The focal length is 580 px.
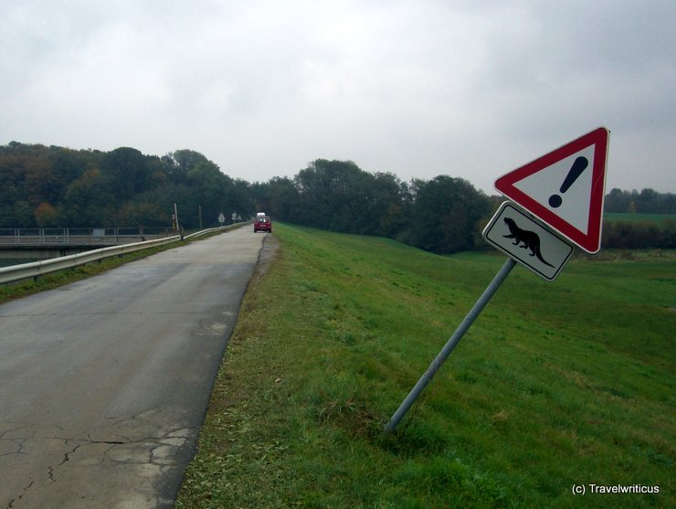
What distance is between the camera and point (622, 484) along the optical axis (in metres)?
6.00

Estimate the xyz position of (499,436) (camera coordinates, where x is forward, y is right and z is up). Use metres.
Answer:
(6.37, 1.78, -2.00)

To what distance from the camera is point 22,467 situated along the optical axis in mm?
4438

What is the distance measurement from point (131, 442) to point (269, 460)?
129cm

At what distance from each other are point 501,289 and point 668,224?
1699 inches

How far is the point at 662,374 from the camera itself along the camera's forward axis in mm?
18672

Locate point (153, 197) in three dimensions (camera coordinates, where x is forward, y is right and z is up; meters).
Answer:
(71.44, -22.72, 6.99)

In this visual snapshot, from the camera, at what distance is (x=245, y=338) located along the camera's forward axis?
8914 millimetres

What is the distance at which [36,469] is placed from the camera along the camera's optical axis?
4.41 meters

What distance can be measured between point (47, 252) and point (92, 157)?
3959cm

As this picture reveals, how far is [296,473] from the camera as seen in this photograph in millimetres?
4348

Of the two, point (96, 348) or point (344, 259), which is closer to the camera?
point (96, 348)

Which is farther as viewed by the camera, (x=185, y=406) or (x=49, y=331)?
(x=49, y=331)

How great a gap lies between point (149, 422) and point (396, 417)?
2338 millimetres

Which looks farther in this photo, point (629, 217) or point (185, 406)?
point (629, 217)

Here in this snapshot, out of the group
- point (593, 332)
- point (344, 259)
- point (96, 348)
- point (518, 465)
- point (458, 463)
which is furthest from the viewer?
point (344, 259)

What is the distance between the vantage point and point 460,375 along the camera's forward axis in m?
9.20

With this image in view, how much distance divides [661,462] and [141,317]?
875 centimetres

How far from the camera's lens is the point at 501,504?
444cm

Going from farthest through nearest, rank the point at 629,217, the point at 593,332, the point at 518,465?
the point at 629,217, the point at 593,332, the point at 518,465

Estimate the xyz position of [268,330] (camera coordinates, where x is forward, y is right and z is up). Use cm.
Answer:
(937, -113, -123)

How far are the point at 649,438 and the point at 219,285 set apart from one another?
10332mm

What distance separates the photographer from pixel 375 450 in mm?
4910
